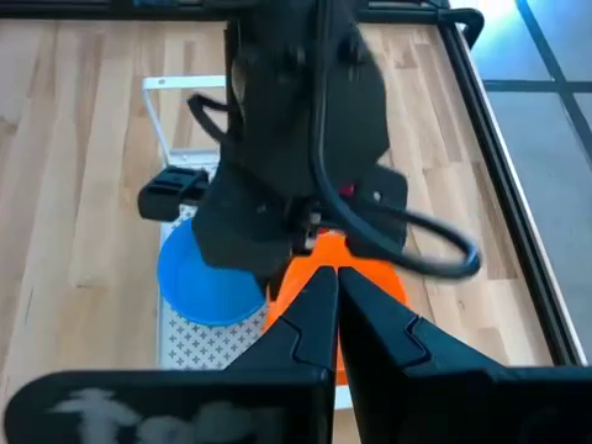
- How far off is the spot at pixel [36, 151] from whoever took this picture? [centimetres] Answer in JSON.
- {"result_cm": 51.1}
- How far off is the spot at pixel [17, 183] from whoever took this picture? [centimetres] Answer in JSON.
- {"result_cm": 49.0}
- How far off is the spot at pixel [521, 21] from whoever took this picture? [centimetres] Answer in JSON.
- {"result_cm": 206.3}
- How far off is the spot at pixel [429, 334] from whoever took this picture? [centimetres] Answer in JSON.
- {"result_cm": 6.7}
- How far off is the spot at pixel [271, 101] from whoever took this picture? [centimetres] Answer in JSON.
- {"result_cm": 15.8}
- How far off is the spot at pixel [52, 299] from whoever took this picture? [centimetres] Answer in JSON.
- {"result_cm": 43.5}
